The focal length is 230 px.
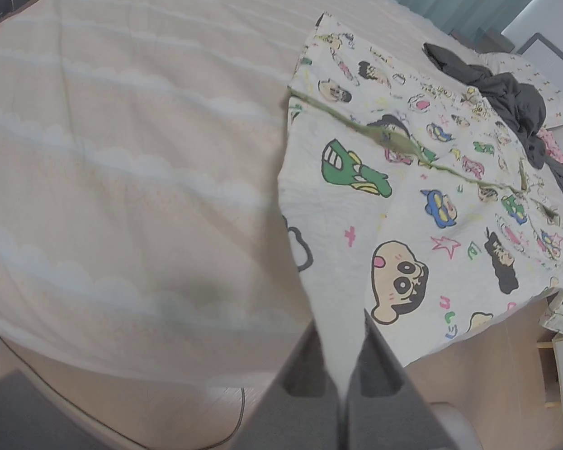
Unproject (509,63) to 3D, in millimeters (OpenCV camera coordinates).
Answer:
(1322, -941, 741)

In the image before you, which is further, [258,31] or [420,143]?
[258,31]

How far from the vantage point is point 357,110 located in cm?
19.4

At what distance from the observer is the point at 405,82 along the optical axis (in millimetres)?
292

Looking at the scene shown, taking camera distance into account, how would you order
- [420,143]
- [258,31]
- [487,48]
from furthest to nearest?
[487,48], [258,31], [420,143]

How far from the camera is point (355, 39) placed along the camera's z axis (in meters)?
0.292

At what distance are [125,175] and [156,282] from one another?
0.067 metres

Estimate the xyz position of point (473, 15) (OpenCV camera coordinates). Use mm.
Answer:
(1339, -1537, 896)

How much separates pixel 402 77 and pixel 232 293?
386 millimetres

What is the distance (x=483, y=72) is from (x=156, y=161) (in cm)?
79.2

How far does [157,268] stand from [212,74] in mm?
173

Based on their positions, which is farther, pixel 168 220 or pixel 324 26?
pixel 324 26

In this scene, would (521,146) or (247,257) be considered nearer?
(247,257)

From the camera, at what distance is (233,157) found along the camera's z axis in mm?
163

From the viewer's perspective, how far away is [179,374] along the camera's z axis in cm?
11.9

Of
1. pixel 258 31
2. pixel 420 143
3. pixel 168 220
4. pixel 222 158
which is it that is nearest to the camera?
pixel 168 220

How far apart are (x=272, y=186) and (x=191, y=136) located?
69 mm

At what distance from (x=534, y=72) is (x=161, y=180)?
1862mm

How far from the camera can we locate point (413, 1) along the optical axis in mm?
925

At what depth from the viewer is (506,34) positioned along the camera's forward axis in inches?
33.46

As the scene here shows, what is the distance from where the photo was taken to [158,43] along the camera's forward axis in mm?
192

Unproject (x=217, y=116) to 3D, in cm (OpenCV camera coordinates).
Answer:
(-5.3, -8.3, 17.4)

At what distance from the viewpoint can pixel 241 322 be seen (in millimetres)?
134
